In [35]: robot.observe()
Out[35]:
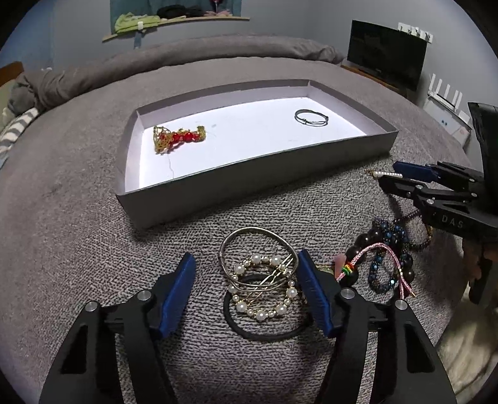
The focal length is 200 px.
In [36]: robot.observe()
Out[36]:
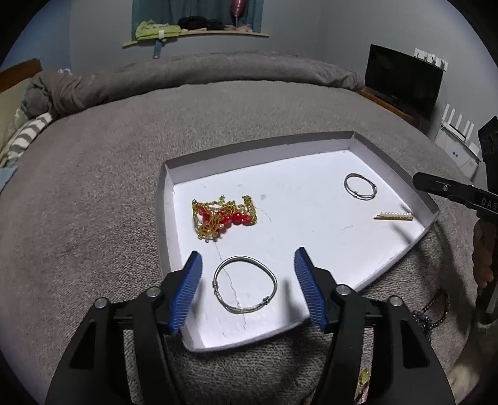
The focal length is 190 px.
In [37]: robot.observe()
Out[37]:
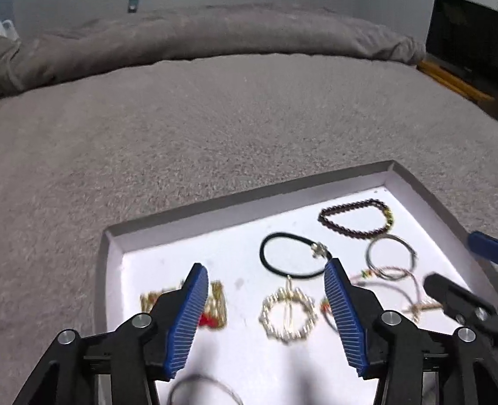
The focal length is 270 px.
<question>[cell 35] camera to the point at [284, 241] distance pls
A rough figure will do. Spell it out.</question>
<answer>one hundred twenty-four millimetres</answer>
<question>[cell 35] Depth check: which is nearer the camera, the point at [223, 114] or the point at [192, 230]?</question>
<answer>the point at [192, 230]</answer>
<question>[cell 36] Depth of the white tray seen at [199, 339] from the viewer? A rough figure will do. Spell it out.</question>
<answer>one hundred five millimetres</answer>
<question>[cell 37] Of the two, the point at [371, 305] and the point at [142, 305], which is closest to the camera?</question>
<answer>the point at [371, 305]</answer>
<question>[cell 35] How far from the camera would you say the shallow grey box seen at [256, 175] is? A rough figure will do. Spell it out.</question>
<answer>one hundred thirty-six millimetres</answer>
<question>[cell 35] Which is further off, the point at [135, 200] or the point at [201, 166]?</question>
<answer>the point at [201, 166]</answer>
